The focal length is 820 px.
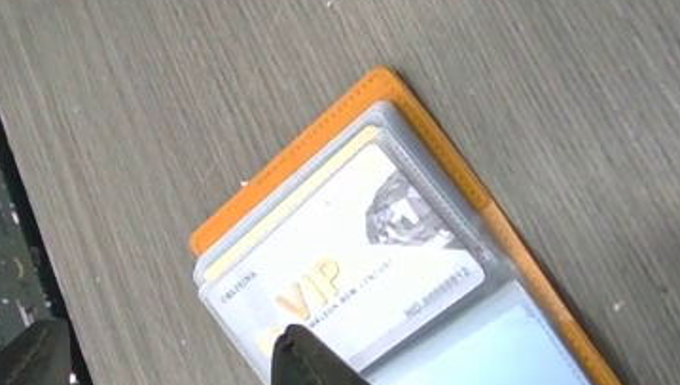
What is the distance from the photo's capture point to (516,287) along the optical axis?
0.254 meters

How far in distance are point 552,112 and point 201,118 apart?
5.18 inches

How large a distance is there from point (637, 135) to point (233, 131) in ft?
0.456

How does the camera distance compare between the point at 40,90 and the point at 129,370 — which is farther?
the point at 40,90

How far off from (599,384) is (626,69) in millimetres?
89

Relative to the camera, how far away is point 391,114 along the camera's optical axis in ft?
0.880

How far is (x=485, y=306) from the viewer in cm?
25.6

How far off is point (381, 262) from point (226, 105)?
94 mm

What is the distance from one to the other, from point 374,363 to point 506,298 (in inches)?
1.86

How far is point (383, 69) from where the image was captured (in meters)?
0.278

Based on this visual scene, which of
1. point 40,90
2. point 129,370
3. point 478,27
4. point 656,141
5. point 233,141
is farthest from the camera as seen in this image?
point 40,90

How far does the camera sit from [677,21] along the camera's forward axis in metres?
0.246

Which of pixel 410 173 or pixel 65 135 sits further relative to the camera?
pixel 65 135

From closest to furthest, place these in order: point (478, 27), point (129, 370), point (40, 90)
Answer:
point (478, 27) < point (129, 370) < point (40, 90)

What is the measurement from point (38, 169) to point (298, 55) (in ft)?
0.477

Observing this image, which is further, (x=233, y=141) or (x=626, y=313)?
(x=233, y=141)

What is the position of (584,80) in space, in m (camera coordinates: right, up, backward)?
(0.069, 0.032, -0.257)

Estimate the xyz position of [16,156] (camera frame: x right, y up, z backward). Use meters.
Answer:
(-0.155, 0.018, -0.374)

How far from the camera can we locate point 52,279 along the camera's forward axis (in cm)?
36.9

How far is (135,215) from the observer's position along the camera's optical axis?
0.339 m

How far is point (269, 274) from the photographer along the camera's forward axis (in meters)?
0.281

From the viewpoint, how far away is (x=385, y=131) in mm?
262

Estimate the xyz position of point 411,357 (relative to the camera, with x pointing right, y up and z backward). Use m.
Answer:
(0.021, -0.052, -0.265)
